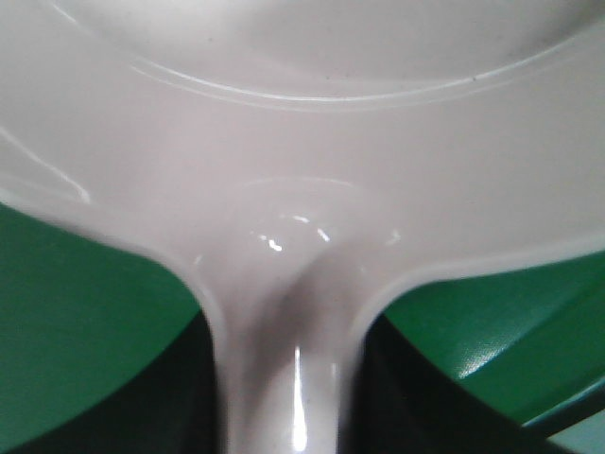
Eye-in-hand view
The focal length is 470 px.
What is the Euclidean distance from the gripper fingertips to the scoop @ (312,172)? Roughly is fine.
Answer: 4 cm.
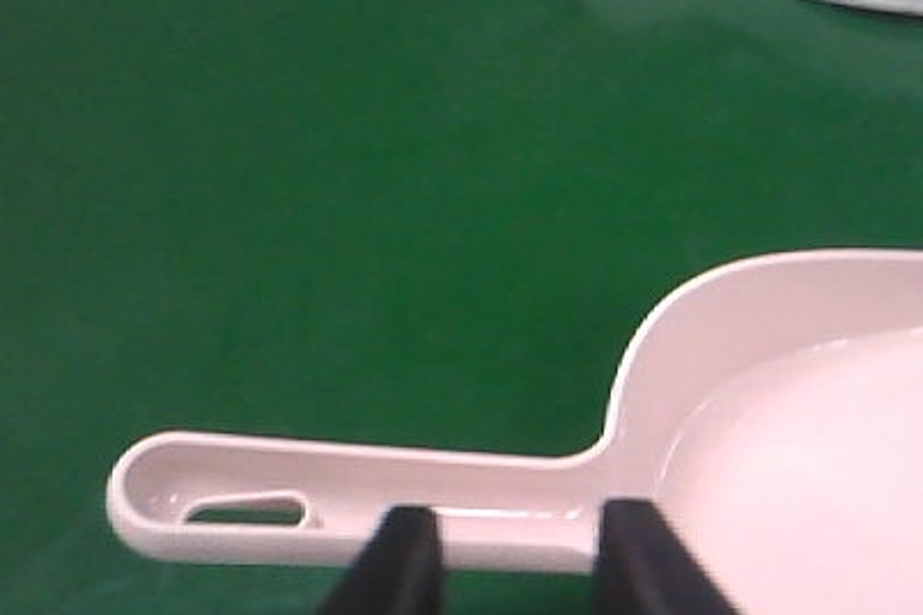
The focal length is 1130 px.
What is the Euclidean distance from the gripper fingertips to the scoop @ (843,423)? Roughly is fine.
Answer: 29 cm.
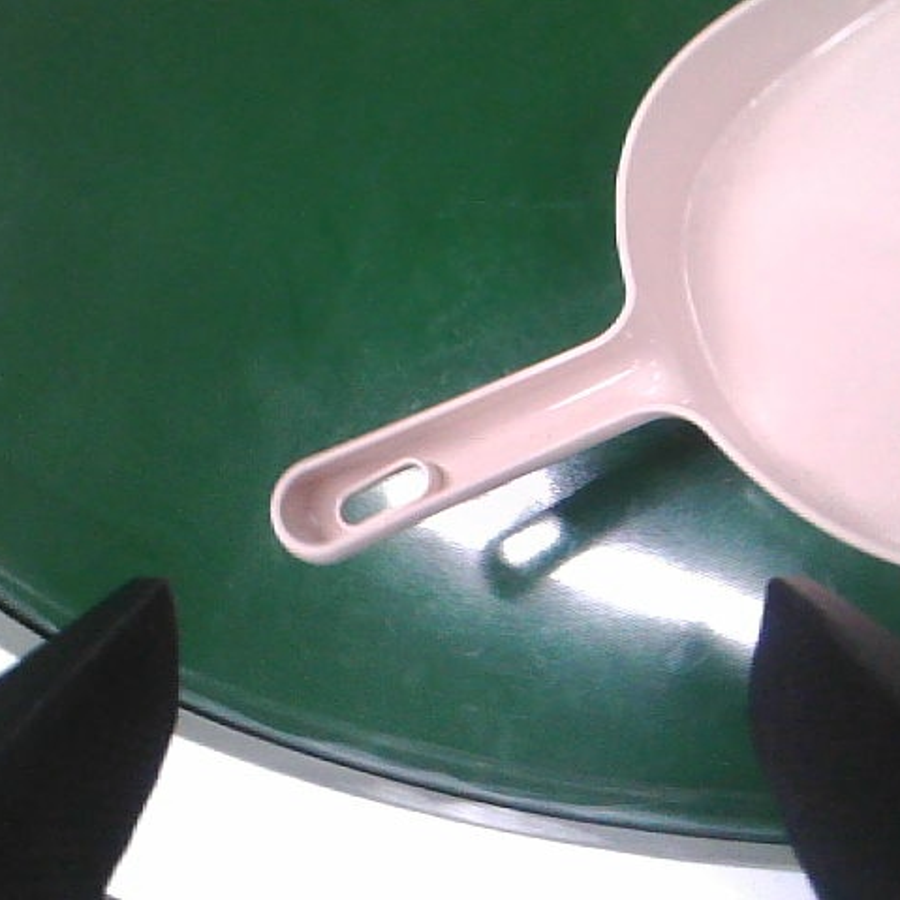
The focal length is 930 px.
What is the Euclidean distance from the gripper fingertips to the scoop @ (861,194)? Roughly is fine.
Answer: 27 cm.
